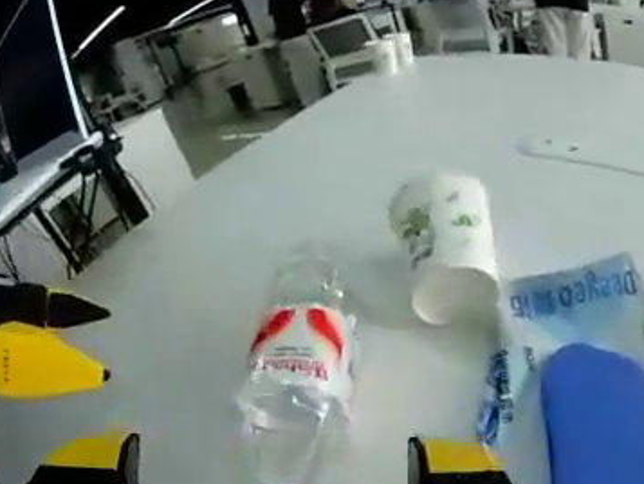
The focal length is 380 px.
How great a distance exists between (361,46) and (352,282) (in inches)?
100.74

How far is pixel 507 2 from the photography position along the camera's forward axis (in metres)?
2.416

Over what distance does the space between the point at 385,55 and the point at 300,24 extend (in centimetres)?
261.0

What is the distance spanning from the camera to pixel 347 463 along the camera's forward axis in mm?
169

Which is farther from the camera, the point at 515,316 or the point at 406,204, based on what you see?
the point at 406,204

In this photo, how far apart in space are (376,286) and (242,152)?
0.434m

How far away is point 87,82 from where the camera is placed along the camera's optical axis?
169.51 inches

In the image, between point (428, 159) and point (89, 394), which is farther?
point (428, 159)

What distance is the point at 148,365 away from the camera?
0.861 ft

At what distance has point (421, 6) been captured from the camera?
2.801 meters

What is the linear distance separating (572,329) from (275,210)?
1.038ft

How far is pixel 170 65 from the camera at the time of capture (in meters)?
4.724

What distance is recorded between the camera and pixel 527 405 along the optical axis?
0.160 meters

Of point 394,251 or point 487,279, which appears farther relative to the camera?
point 394,251

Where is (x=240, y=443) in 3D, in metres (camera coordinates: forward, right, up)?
(0.191, -0.044, -0.114)

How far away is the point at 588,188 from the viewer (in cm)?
29.6

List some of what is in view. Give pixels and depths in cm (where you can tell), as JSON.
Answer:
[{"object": "blue disc", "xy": [610, 437]}, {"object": "tipped paper cup", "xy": [446, 246], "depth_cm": 20.4}, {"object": "empty plastic bottle", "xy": [294, 383], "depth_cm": 15.8}]

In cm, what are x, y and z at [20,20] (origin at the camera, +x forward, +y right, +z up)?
(34.3, -40.6, 33.4)
